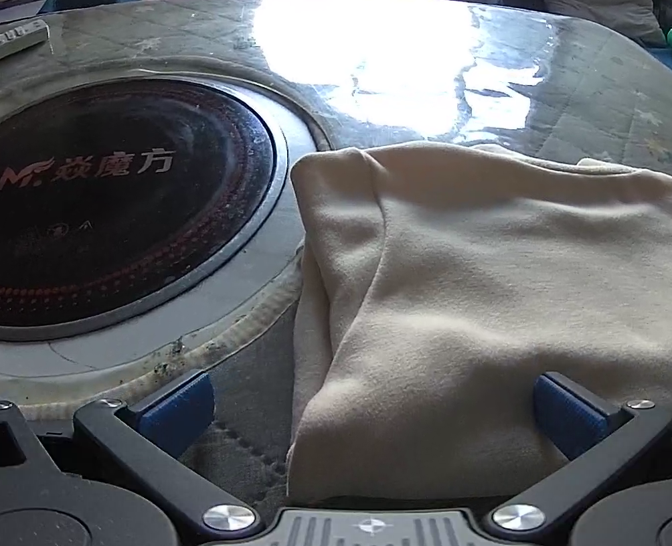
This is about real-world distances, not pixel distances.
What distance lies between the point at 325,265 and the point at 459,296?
49 mm

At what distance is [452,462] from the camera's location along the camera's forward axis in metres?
0.135

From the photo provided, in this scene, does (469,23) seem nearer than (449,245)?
No

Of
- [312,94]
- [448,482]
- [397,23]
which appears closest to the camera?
[448,482]

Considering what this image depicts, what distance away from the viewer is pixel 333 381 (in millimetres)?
144

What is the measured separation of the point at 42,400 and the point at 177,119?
20.1 centimetres

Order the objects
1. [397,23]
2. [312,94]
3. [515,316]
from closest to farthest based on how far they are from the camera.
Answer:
1. [515,316]
2. [312,94]
3. [397,23]

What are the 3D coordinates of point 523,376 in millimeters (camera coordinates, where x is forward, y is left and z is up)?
(147, -58, -33)

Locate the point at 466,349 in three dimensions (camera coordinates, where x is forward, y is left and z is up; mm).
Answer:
(150, -40, -24)

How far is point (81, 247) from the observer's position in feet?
0.704

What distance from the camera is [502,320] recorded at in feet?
0.542

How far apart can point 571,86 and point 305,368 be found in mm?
364

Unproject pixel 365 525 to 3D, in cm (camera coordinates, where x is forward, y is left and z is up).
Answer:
(6.2, -0.4, -3.4)

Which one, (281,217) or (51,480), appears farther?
(281,217)

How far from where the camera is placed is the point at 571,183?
223mm

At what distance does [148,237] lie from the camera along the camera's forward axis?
0.733ft

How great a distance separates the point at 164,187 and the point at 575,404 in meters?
0.217

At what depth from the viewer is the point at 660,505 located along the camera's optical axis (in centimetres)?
5.3

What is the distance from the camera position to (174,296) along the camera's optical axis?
199 millimetres

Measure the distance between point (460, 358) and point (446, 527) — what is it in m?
0.091

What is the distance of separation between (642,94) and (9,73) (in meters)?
0.593

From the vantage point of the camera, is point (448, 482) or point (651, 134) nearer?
point (448, 482)

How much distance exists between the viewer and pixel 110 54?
36.6cm
